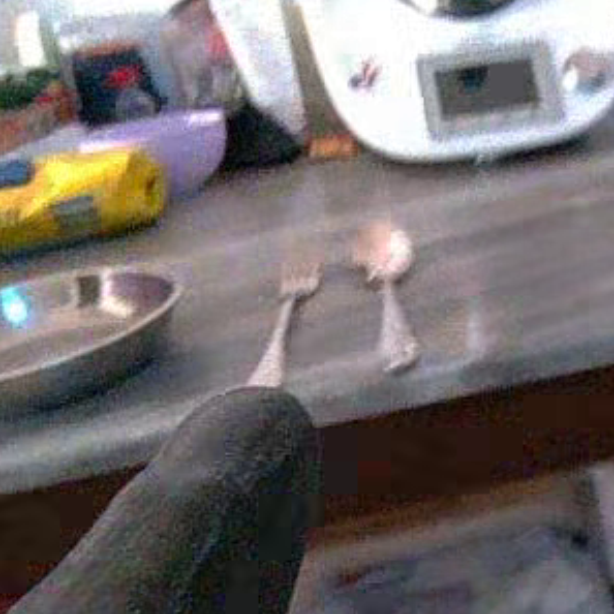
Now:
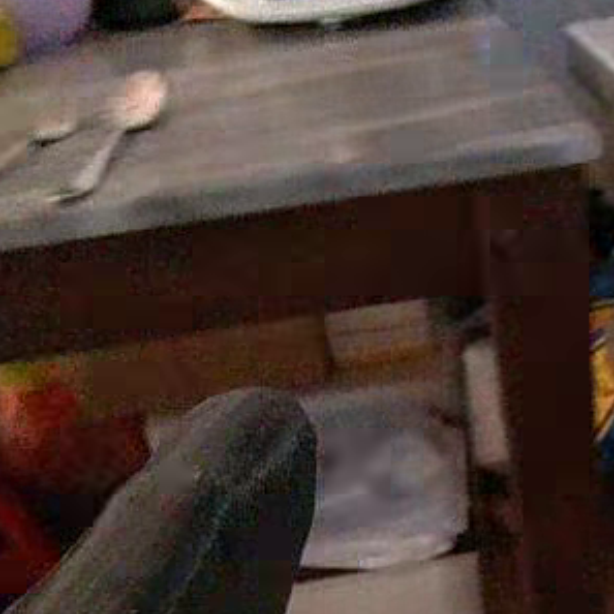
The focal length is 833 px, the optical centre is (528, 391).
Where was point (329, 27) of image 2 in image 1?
[484, 164]
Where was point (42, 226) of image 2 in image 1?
[379, 396]
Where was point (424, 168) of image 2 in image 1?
out of view
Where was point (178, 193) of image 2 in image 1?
[518, 355]
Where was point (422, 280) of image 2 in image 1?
out of view
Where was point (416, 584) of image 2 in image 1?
out of view
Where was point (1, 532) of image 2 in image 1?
out of view
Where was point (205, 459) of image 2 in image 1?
on the gripper
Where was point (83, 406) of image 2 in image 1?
hidden
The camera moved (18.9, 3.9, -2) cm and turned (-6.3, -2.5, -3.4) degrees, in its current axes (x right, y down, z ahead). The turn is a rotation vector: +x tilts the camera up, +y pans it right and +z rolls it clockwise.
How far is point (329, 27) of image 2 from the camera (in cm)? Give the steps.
In image 1: (484, 164)
Lens distortion: small
With the camera's turn undone = (484, 164) rotated by (6.3, 2.5, 3.4) degrees = (536, 61)
Shift in x = 536 - 329 = 207 px
Pixels from centre = 536 - 528 = 8 px
Depth = (focal length · move right - pixels from centre · move ahead) / shift = (833 · 18.9 - 8 · (-2)) / 207 = (15743.7 - (-16)) / 207 = 15759.7 / 207 = 76.1 cm
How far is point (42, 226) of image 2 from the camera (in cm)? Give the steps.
In image 1: (379, 396)
Lens distortion: small
With the camera's turn undone = (379, 396) rotated by (6.3, 2.5, 3.4) degrees = (418, 297)
Shift in x = 418 - 42 = 376 px
Pixels from centre = 418 - 528 = -110 px
Depth = (focal length · move right - pixels from centre · move ahead) / shift = (833 · 18.9 - (-110) · (-2)) / 376 = (15743.7 - 220) / 376 = 15523.7 / 376 = 41.3 cm
